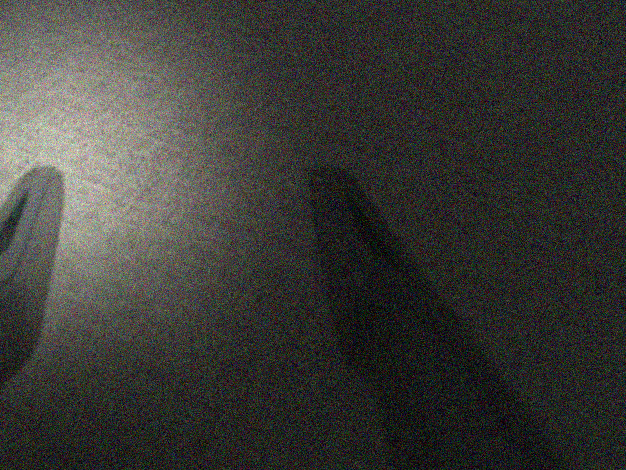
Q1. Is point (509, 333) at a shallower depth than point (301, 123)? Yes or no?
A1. Yes.

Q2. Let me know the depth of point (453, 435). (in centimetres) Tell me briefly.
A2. It's about 7.2 cm away.

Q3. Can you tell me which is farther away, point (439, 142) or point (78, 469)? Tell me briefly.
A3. It would be point (439, 142).

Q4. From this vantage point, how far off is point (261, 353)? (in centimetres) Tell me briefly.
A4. 10.3 cm from the camera.

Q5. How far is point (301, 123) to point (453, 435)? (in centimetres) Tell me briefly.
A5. Looks like 8.4 cm.

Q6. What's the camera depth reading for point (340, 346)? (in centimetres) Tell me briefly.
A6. Maybe 9.1 cm.

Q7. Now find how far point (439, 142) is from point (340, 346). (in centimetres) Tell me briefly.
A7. I'd say 6.3 cm.

